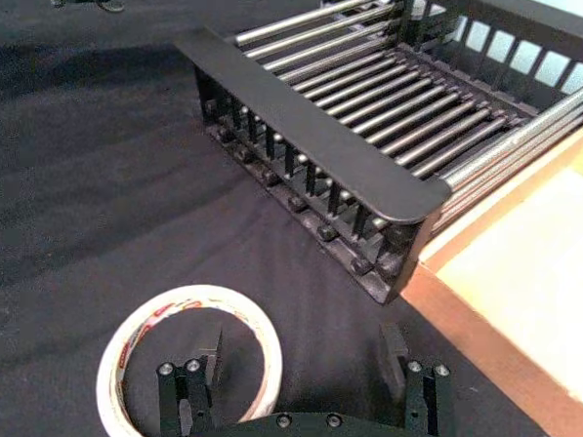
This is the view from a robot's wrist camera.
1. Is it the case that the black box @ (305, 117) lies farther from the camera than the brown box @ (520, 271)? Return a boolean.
False
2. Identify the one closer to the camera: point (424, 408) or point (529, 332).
Point (424, 408)
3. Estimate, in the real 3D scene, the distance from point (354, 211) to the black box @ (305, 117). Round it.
3 inches
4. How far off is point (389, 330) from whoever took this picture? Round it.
7 inches
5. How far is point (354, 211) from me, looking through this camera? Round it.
10 inches
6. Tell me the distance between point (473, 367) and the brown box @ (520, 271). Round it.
3 inches
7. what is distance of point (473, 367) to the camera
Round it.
8 inches
